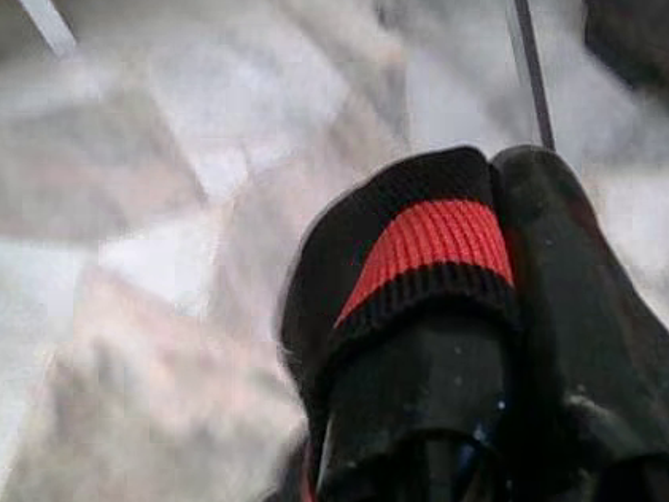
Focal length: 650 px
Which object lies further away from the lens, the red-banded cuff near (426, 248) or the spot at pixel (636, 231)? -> Probably the spot at pixel (636, 231).
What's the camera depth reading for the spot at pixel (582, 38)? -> It's about 95.2 centimeters away.
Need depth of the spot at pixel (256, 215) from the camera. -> 85.8 centimeters, roughly.
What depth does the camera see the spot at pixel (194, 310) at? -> Estimated at 80.3 centimeters.
